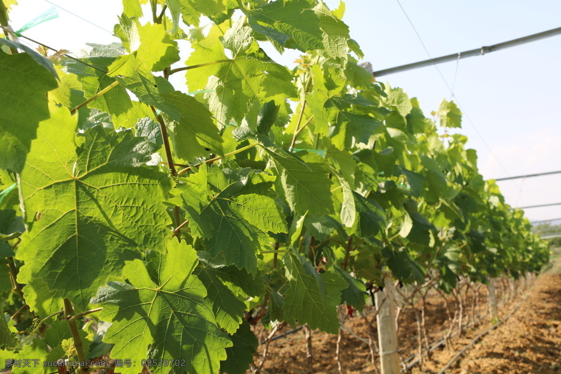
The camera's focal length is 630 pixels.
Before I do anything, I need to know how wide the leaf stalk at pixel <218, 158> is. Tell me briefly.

The real width of the leaf stalk at pixel <218, 158> is roughly 0.3cm.

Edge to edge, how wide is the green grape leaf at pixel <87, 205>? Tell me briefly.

The green grape leaf at pixel <87, 205> has a width of 14.5cm.

